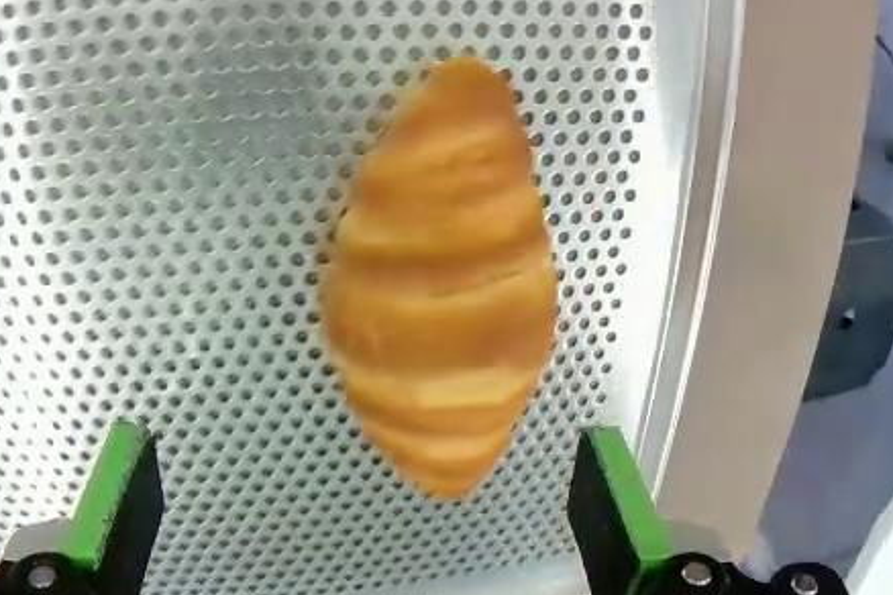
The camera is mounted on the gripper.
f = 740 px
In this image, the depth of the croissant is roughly 19.5 cm.
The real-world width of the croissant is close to 6.8 cm.
